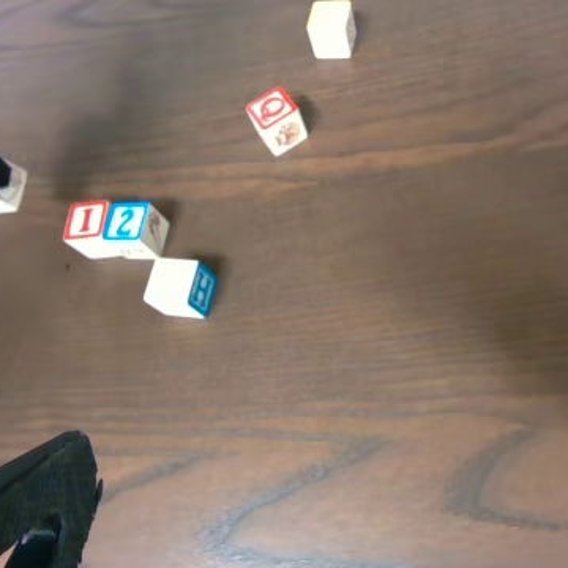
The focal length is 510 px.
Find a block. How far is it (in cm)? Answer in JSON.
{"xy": [179, 294], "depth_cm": 31.6}
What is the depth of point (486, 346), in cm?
29.8
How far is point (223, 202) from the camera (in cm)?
37.5
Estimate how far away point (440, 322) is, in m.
0.309
